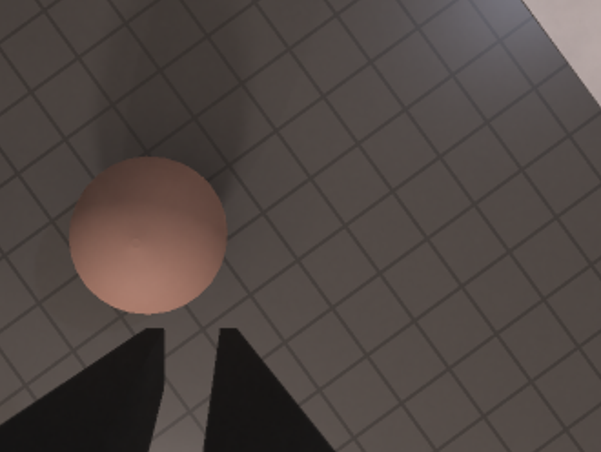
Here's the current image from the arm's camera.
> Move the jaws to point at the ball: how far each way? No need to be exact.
left 1 in; up 0 in
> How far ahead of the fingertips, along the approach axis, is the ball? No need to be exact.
4 in
